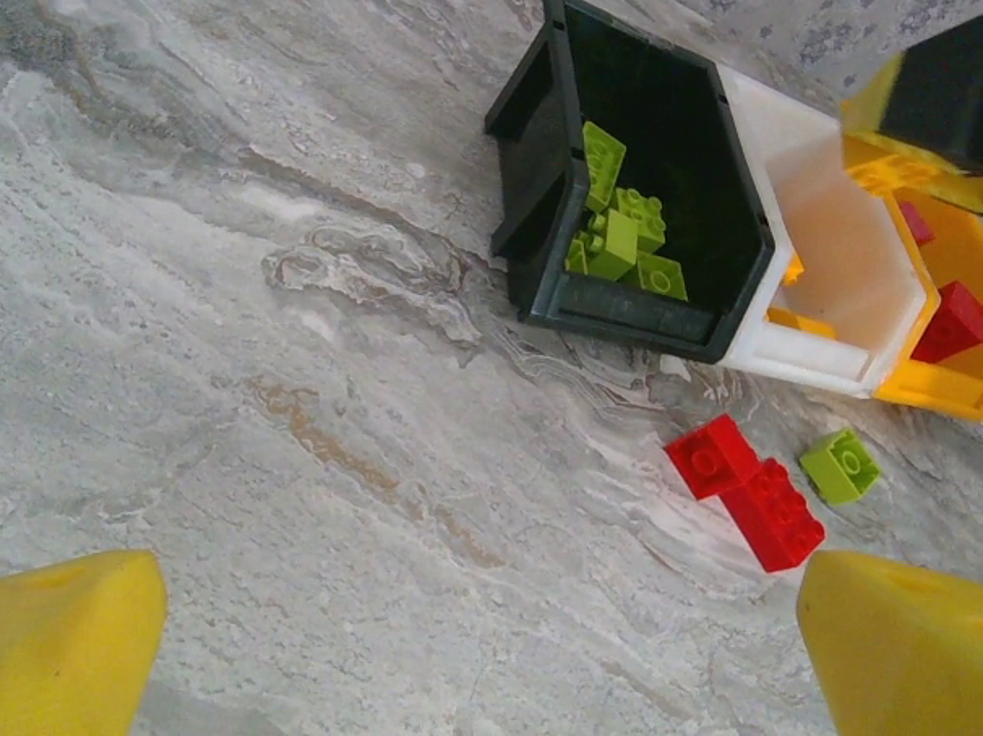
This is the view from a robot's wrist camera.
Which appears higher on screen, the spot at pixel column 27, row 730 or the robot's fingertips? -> The robot's fingertips
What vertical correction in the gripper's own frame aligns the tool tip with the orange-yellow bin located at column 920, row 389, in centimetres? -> Down 12.2 cm
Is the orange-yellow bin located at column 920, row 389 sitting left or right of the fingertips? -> Right
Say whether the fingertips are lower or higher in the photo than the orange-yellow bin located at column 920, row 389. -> Lower
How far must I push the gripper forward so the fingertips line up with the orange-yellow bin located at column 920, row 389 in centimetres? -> Approximately 27.9 cm
